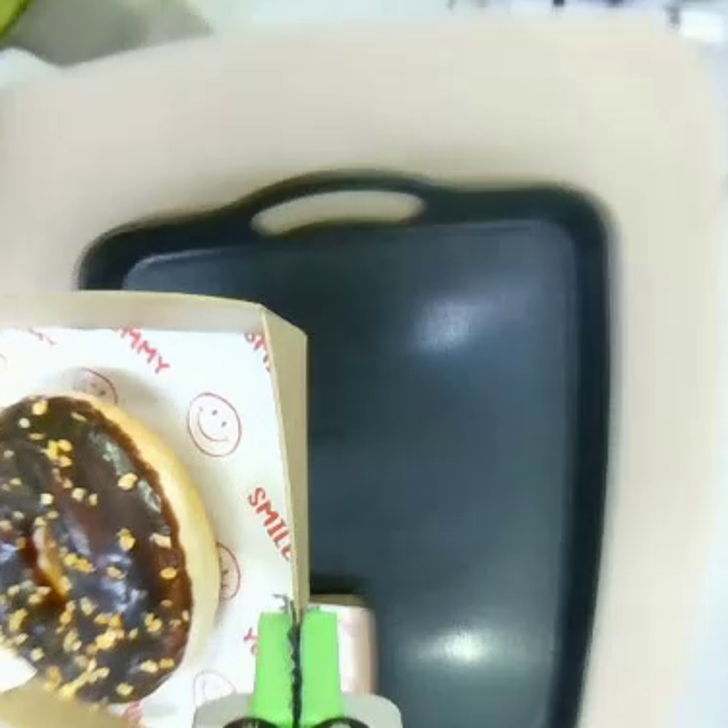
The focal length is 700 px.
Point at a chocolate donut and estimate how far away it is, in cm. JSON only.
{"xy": [86, 525], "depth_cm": 16.9}
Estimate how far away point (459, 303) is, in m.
0.365
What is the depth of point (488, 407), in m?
0.383
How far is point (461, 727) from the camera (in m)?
0.466
